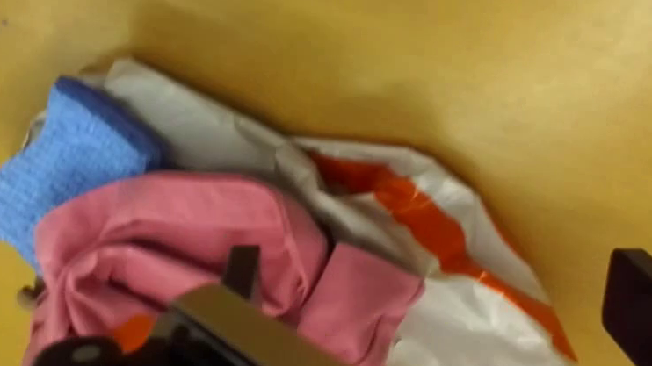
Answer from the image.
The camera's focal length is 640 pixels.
the blue cloth at 68,161 camera range (mm)	328
the blue cloth at 68,161 ↔ point 73,97 distance (mm)	36
point 409,154 depth from viewpoint (mm)	335
depth at point 319,85 (mm)	327
point 364,215 distance to camera (mm)	327
point 623,51 or point 27,23 farther away	point 27,23
point 364,215 / point 338,176 distance (mm)	32
point 338,176 z-depth (mm)	348
